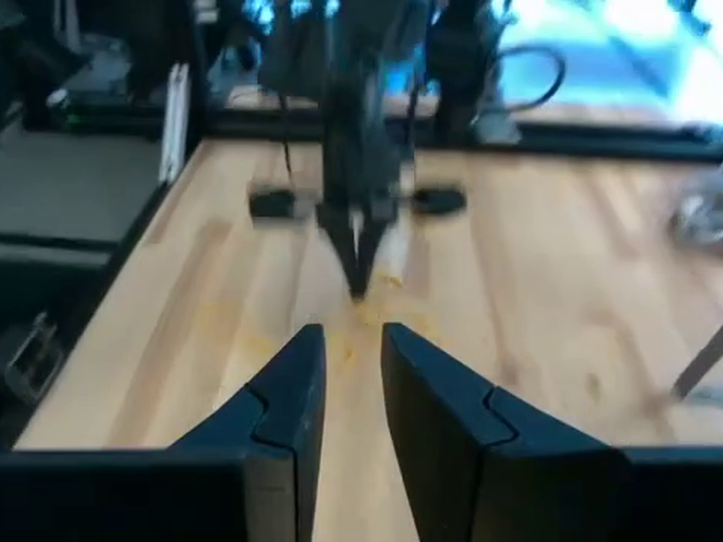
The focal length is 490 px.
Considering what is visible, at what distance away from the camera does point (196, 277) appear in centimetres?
48.6

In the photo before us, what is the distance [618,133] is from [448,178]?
0.27m

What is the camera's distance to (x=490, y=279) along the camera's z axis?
1.661ft

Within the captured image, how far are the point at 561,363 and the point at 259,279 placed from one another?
0.29 m

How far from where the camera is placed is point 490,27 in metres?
0.58

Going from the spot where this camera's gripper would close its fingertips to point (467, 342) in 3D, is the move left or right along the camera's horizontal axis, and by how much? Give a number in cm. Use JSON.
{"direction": "right", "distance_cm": 9.3}

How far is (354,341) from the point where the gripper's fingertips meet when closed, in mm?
333

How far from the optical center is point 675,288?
50.8cm

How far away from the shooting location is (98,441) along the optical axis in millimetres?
353

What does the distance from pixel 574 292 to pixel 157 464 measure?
51.4 centimetres

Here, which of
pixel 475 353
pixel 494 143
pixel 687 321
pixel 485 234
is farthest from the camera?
pixel 494 143

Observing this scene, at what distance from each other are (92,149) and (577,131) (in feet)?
2.24

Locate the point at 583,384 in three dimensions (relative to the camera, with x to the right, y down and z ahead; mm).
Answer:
(181, 93, 420)

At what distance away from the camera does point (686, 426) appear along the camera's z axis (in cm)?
39.7

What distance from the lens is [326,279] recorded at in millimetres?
494

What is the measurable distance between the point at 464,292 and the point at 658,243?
239mm

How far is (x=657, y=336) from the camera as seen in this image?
463 millimetres

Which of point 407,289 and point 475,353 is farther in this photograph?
point 407,289

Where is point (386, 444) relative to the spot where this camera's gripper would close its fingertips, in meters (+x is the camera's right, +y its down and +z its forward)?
(0.018, 0.112, 0.260)

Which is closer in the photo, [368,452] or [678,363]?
[368,452]

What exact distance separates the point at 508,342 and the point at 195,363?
0.27 m

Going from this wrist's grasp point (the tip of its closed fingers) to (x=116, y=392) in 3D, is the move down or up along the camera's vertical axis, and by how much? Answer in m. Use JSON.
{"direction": "down", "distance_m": 0.082}

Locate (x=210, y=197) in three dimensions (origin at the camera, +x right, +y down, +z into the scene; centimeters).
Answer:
(-18.6, -8.9, 58.6)

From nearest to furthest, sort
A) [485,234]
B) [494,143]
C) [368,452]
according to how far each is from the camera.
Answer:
1. [368,452]
2. [485,234]
3. [494,143]

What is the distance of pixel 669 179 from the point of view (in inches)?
25.78

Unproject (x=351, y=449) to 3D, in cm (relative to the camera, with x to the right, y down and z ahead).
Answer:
(-0.8, 13.2, 36.5)

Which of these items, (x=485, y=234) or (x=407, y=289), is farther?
(x=485, y=234)
